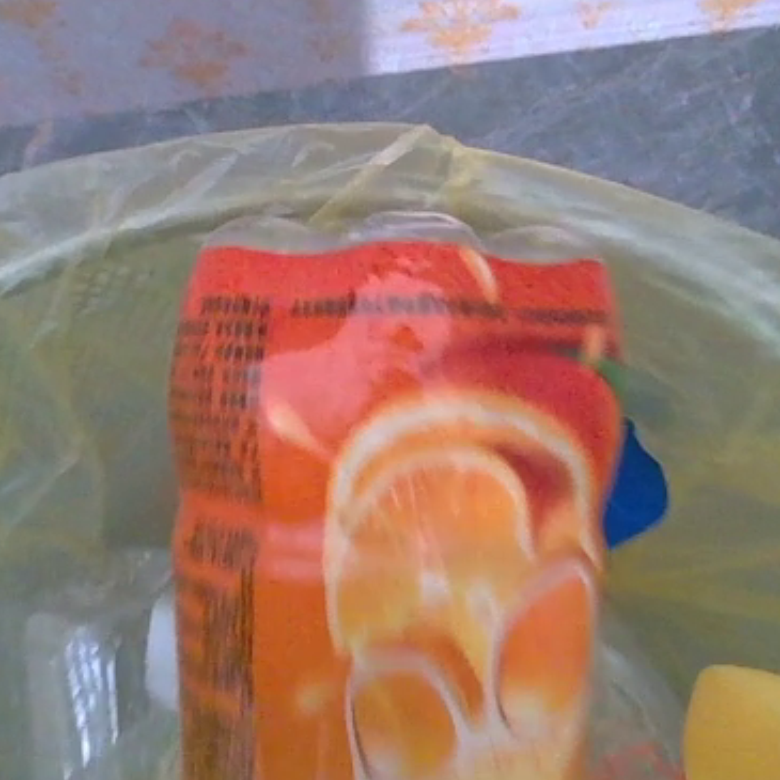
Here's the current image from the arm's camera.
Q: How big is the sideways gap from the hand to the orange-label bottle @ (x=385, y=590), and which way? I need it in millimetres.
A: Right 6 mm
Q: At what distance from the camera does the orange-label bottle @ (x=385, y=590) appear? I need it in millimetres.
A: 91 mm
